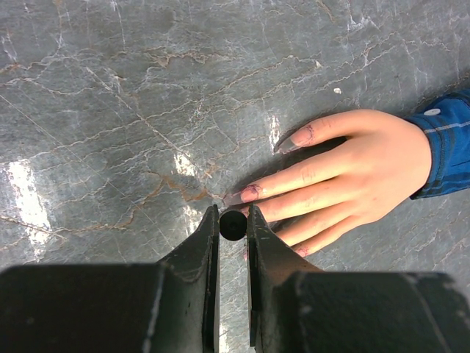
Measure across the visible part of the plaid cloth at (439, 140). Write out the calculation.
True span ≈ 8.5 cm
Edges: (436, 100), (444, 194)
Span in pixels = √((444 − 436)² + (194 − 100)²) = 94 px
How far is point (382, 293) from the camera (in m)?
0.03
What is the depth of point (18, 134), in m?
0.14
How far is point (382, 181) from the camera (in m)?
0.21
